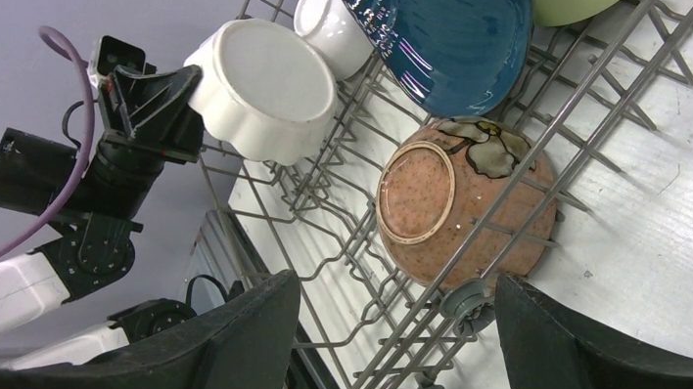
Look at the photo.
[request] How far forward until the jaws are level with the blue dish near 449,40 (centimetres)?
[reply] 20.4 cm
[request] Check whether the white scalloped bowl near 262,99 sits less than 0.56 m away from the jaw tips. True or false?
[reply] true
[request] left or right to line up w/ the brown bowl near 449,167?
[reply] right
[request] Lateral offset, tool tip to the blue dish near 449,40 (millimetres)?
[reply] right: 34 mm
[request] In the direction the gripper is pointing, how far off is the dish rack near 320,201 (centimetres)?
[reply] 24.5 cm
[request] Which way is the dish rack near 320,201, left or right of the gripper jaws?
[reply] left
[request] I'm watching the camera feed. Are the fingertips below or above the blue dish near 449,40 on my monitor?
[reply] below
